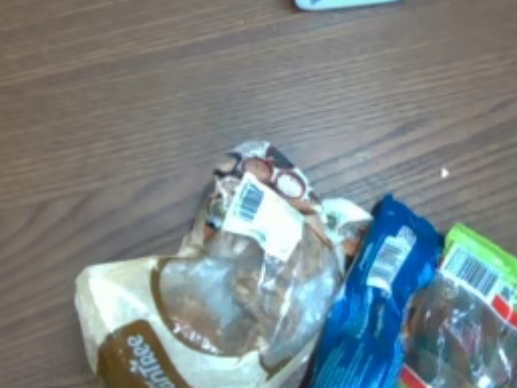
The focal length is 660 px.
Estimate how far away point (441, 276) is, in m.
0.42
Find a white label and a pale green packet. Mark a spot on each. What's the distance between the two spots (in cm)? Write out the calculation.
White label: at (262, 218), depth ≈ 42.6 cm
Pale green packet: at (511, 340), depth ≈ 41.2 cm
Gap across the image ≈ 17.6 cm
Depth gap = 42.6 − 41.2 = 1.4 cm
Straight-line distance = √(gap across the image² + depth gap²) = √(17.6² + 1.4²) = 17.7 cm
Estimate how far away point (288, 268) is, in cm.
41.5
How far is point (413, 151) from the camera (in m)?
0.47
